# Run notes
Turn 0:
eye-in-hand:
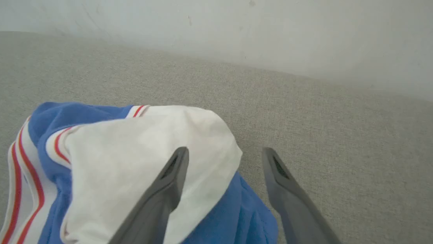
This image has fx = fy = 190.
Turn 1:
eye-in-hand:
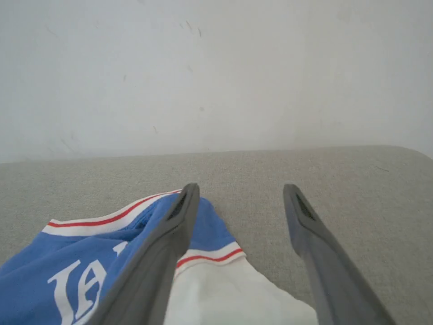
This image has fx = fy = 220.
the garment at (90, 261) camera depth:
19.9cm.
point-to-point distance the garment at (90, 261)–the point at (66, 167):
32.1cm.
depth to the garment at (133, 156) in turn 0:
12.0cm.
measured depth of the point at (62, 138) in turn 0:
12.9cm.
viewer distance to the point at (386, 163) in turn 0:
19.9cm.
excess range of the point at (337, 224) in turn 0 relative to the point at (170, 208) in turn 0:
8.3cm.
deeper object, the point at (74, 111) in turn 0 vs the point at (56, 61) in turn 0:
The point at (56, 61) in turn 0.
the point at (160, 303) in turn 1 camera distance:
6.7cm.
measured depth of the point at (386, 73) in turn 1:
40.6cm.
